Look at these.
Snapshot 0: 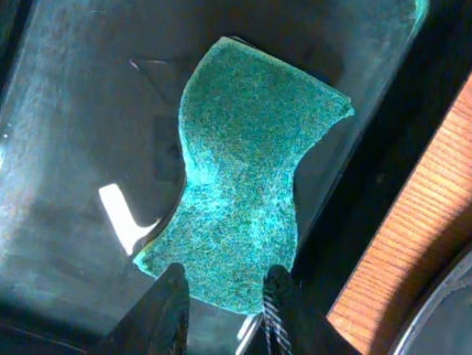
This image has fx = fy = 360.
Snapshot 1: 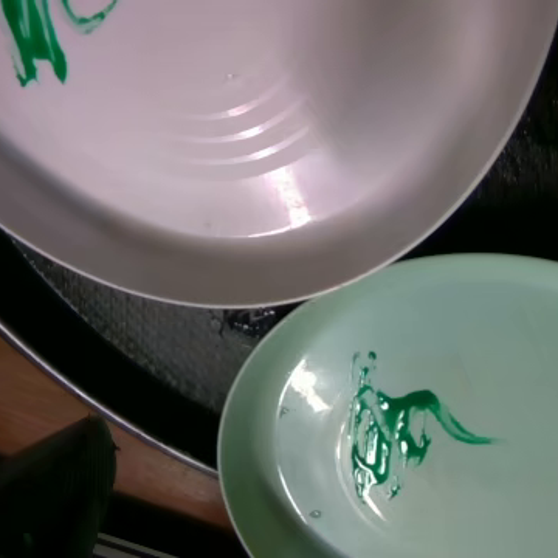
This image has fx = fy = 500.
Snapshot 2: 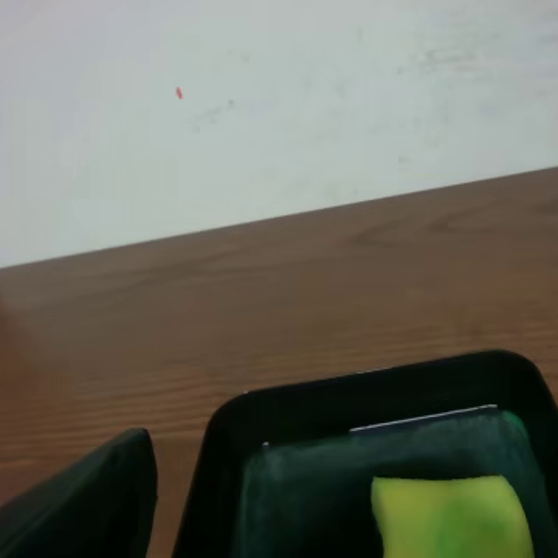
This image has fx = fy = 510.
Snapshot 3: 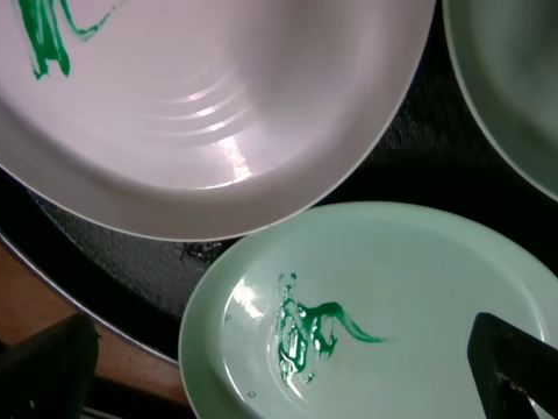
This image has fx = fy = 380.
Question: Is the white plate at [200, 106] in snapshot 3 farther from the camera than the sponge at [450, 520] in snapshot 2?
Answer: Nope.

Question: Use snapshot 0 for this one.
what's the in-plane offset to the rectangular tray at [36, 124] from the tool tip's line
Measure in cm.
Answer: left by 9.2; up by 1.0

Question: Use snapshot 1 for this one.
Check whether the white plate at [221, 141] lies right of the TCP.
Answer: Nope.

